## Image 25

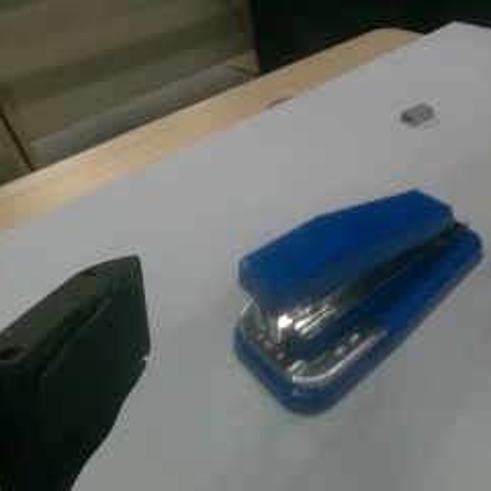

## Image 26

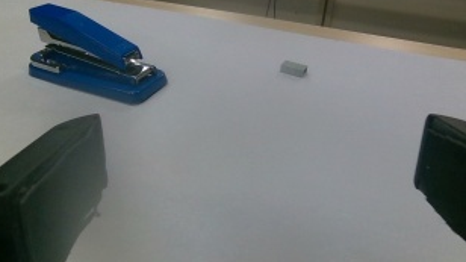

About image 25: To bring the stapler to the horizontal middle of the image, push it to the left.
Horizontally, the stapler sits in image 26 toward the left.
